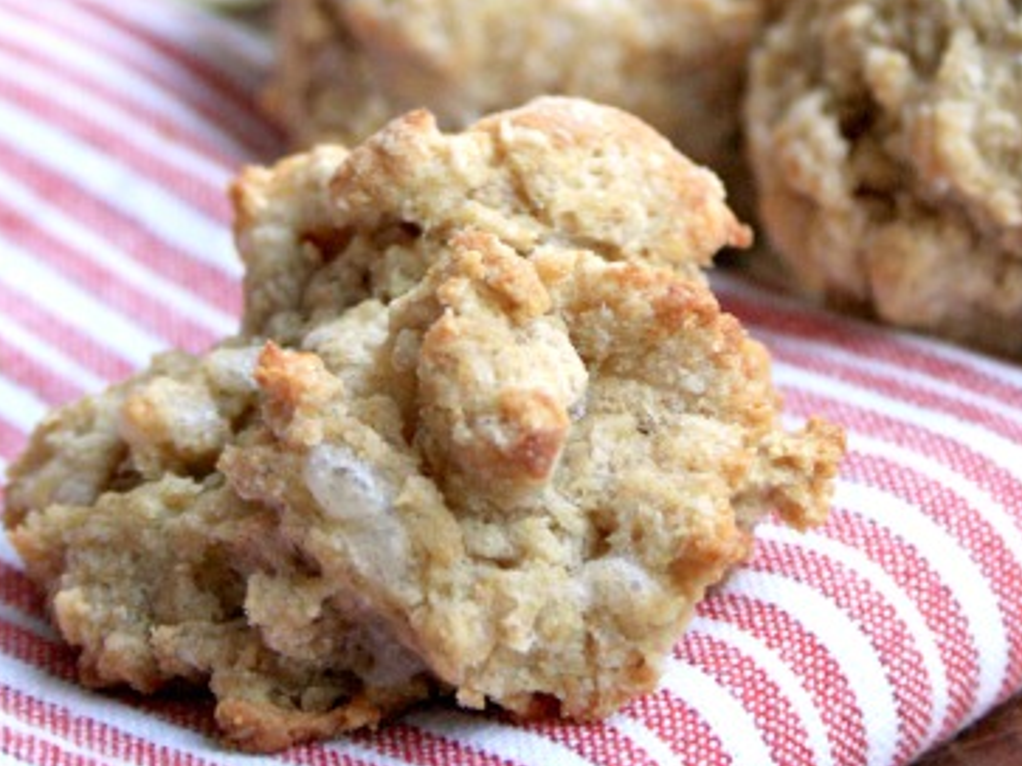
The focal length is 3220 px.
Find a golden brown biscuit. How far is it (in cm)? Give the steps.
Position in the image: (429, 437)
Endpoints: (57, 612), (744, 235)
Size in the image = sqrt((744 - 57)^2 + (612 - 235)^2) = 784 px
Real size: about 6.3 cm
Depth = focal length * real size / size in the image = 3220 * 6.3 / 784 = 25.9 cm
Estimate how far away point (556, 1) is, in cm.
31.7
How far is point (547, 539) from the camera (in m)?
0.255
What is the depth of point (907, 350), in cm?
29.6
